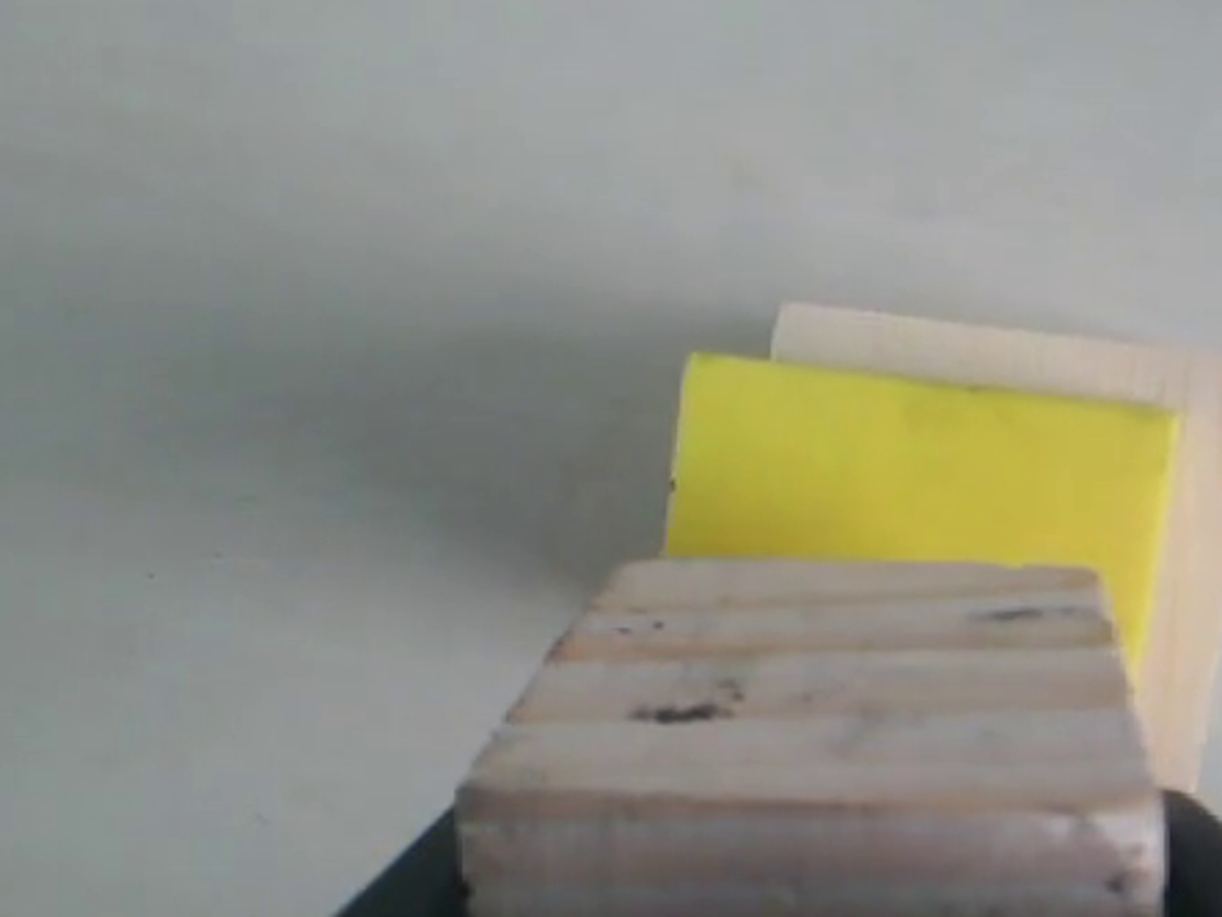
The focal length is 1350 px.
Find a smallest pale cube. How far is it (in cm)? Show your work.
Pixel: (810, 827)
Opposite edges: (472, 897), (1160, 897)
Apparent span = 1160 - 472 = 688 px
Physical span ≈ 4.5 cm
Depth = focal length * physical span / apparent span = 1350 * 4.5 / 688 = 8.8 cm
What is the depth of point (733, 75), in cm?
30.5
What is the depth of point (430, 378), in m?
0.33
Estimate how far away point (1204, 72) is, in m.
0.28
